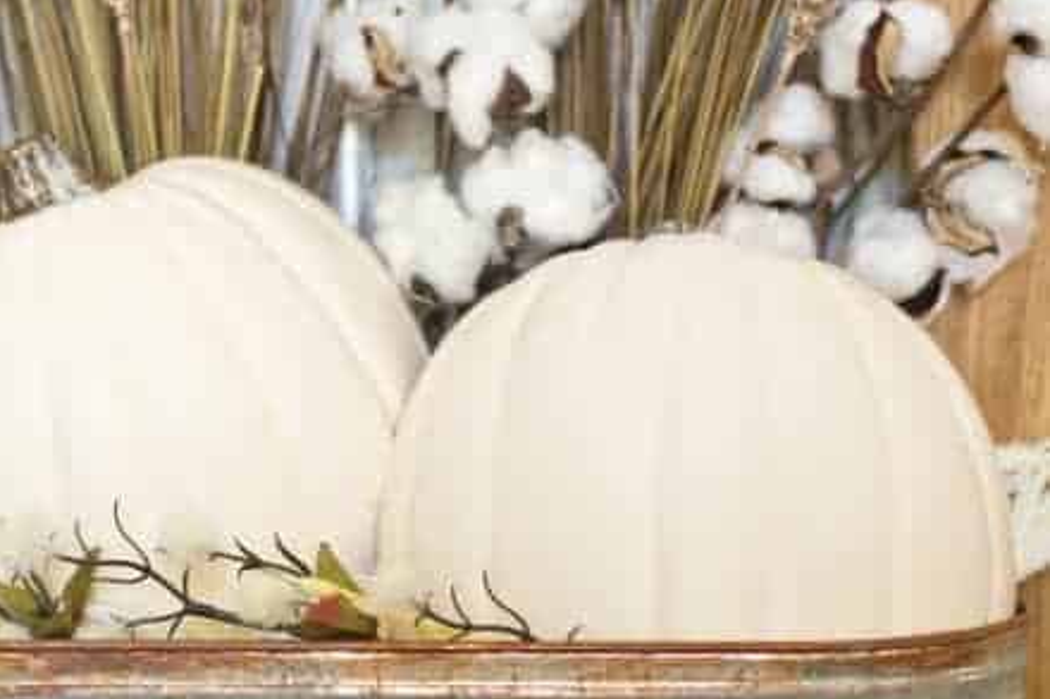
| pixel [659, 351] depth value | 1.41 m |
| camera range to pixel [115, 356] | 1.47 m |
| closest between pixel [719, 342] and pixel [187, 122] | Pixel [719, 342] |
